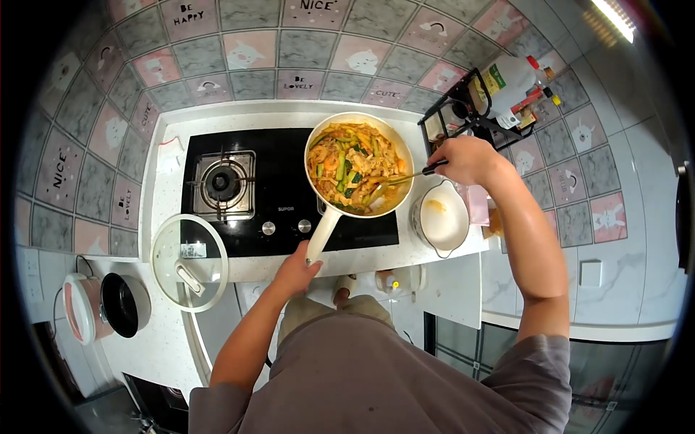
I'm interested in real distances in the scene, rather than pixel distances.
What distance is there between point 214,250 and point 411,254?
0.64m

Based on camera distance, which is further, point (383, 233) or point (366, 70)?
point (383, 233)

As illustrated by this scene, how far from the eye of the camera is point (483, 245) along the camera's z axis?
884 millimetres

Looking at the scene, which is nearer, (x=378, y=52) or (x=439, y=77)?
(x=378, y=52)

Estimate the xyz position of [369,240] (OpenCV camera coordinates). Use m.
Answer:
(0.114, 0.181, 1.772)

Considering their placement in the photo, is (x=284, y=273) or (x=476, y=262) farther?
(x=476, y=262)

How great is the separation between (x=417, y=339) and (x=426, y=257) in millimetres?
1140

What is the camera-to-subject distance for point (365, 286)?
5.021ft

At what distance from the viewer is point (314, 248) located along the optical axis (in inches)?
19.79

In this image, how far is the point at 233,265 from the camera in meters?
0.58

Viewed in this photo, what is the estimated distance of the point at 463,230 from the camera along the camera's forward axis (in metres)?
0.75

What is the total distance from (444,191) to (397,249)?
0.930 feet

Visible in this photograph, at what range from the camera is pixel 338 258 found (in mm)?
671

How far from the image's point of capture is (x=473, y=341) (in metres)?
1.48

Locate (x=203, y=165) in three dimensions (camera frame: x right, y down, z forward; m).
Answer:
(-0.488, -0.170, 0.584)

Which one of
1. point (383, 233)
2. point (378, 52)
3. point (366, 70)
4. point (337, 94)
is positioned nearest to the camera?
point (378, 52)

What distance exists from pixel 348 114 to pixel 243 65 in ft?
1.13

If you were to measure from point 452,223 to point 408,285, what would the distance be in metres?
0.63

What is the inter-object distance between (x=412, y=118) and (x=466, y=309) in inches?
37.36

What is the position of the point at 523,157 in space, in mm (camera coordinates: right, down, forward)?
(664, -236, 668)

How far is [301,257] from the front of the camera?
471 millimetres

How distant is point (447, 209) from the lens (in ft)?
2.57

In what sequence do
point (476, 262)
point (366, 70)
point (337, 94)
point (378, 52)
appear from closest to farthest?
point (378, 52) → point (366, 70) → point (337, 94) → point (476, 262)
